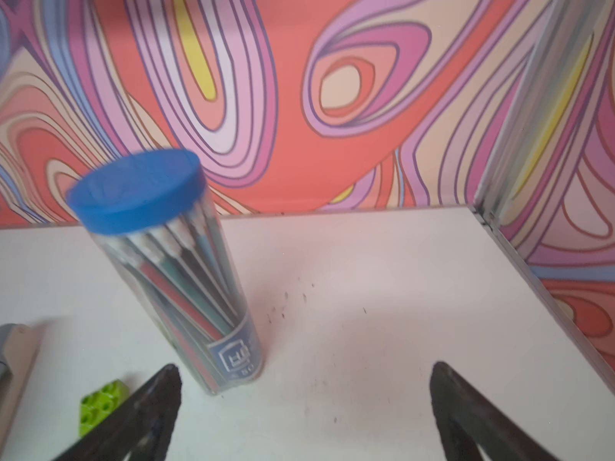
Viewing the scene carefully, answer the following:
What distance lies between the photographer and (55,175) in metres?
0.456

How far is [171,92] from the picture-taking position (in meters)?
0.381

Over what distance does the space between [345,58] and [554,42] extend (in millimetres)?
261

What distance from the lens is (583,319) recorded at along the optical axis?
12.30 inches

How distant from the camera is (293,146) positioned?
1.359ft

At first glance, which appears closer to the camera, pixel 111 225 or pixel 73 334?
pixel 111 225

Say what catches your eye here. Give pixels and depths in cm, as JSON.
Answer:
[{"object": "lime brick", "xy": [100, 405], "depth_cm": 23.2}]

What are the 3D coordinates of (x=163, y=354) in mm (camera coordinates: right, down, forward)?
(-157, 127, 283)

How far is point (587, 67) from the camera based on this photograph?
302mm

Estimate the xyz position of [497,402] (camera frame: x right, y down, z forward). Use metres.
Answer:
(0.172, 0.145, 0.233)

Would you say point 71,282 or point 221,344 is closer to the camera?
point 221,344

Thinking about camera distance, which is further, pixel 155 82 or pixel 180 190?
pixel 155 82

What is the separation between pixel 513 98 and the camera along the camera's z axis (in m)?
0.371

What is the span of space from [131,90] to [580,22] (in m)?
0.589

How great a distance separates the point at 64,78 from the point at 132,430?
504 millimetres

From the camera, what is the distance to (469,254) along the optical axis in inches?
14.31

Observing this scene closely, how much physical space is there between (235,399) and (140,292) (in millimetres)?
147

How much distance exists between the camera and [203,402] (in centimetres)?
24.6
